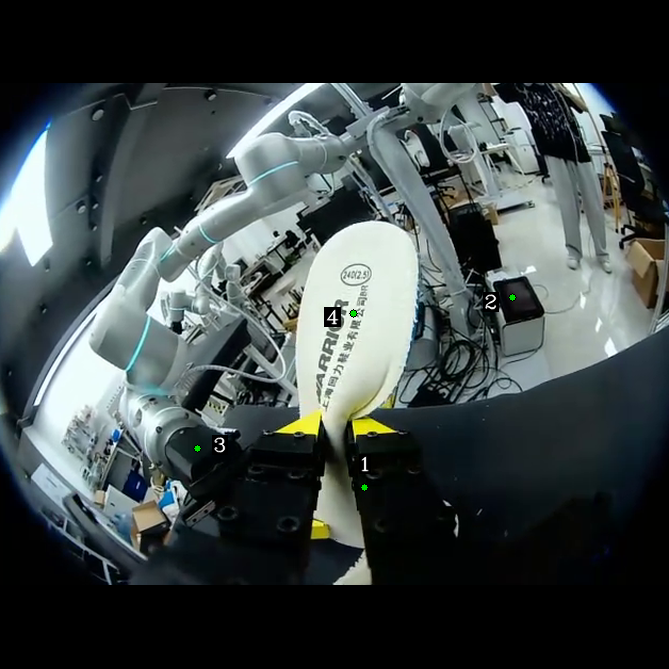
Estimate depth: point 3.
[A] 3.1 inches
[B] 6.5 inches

[B]

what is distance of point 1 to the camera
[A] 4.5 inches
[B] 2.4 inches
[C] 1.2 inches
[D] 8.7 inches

[B]

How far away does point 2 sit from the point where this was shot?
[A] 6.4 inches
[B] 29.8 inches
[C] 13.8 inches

[B]

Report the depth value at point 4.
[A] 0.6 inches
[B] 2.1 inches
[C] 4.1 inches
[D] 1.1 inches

[C]

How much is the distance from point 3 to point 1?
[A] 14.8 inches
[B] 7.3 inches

[B]

